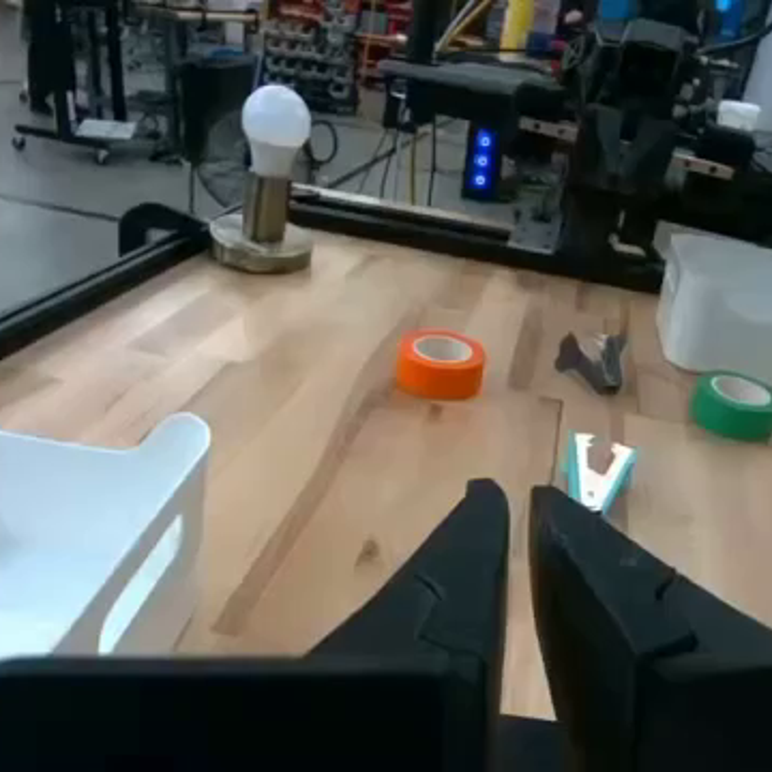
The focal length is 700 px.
[request] Compute the distance along the gripper's forward axis from the finger tips to the green tape roll.
Options: 0.361 meters | 0.625 meters
[reply] 0.361 meters
[request] Relative to the hand, does the green tape roll fall on the left or right?
Options: right | left
[reply] right
